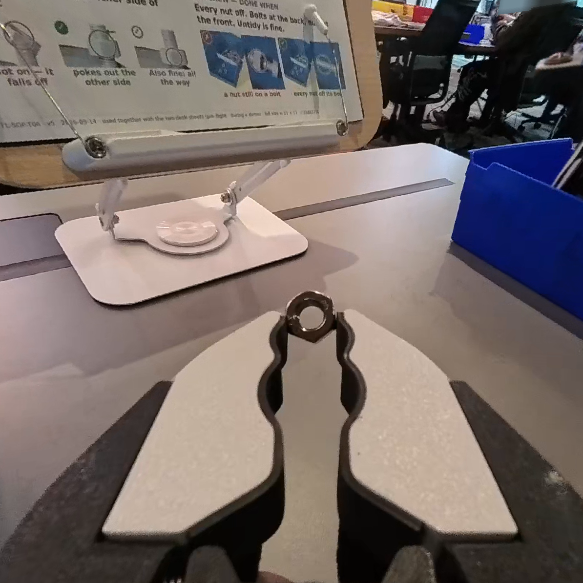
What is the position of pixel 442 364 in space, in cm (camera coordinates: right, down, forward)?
(12.6, 6.2, 31.0)

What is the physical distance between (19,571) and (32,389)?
0.823ft

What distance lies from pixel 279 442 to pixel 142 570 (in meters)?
0.031

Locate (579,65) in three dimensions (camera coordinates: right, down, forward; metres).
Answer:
(0.270, -0.205, 0.380)

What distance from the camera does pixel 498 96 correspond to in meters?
3.384

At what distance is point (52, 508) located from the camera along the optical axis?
6.4 centimetres

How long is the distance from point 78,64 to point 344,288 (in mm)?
255

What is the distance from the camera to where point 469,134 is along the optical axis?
12.145ft

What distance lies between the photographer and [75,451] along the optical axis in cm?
23.0

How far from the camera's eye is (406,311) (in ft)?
1.199

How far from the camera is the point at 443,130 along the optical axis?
3303 millimetres

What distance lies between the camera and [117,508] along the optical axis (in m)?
0.063

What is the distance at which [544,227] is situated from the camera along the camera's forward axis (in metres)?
0.380

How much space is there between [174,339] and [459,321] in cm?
25.4

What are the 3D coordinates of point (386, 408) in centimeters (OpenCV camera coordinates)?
(2.1, 2.6, 8.2)

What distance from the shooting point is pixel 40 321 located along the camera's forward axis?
32.2 centimetres
